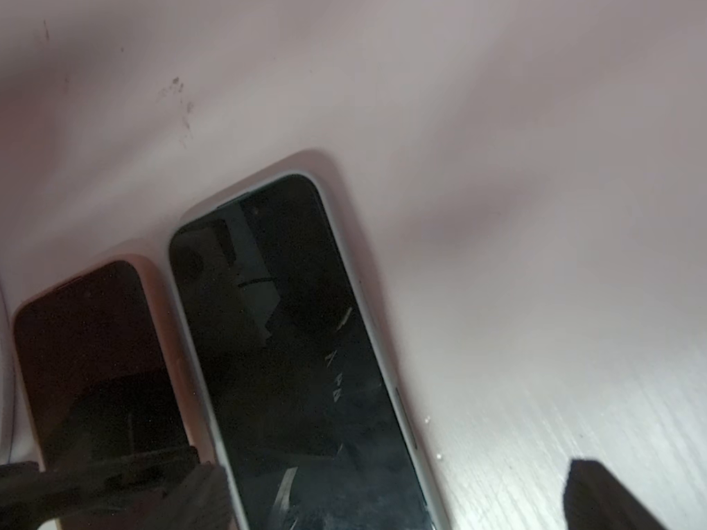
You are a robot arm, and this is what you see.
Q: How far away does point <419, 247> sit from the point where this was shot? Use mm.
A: 180
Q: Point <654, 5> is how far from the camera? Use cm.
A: 15.3
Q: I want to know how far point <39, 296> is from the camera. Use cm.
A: 22.2
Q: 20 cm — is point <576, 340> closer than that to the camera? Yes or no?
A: Yes
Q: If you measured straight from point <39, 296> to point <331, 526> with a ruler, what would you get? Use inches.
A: 6.2
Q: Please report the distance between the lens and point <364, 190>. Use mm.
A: 186
